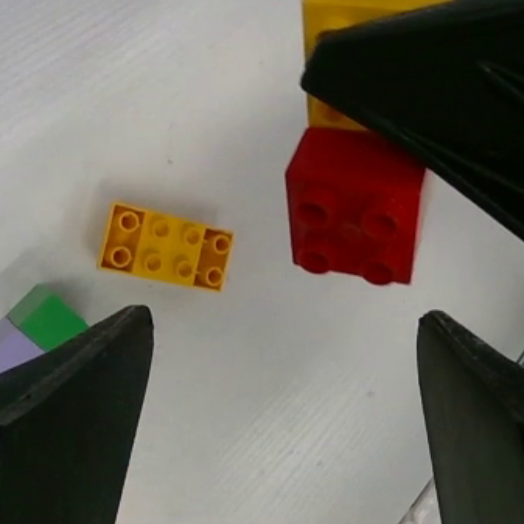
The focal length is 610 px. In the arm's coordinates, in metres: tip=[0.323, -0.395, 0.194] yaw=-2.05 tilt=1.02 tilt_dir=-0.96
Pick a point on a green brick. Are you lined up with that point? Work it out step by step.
Green brick: at (41, 313)
Where the gripper would land, going straight down: (80, 281)
Offset right in the picture ≈ -0.024 m
Offset up in the picture ≈ -0.010 m
Picture right, in the arm's axes = (cos(yaw), sin(yaw)) = (cos(-2.05), sin(-2.05)) = (-0.461, -0.887)
Picture up, in the arm's axes = (-sin(yaw), cos(yaw)) = (0.887, -0.461)
Move = offset right × picture right + offset up × picture up = -0.024 × (-0.461, -0.887) + (-0.010) × (0.887, -0.461) = (0.002, 0.026) m
New position = tip + move = (0.323, -0.395) + (0.002, 0.026) = (0.325, -0.369) m
Distance to move = √(0.002² + 0.026²) = 0.026 m
Lined up (within 0.02 m)? 0.026 ≥ 0.02, so no
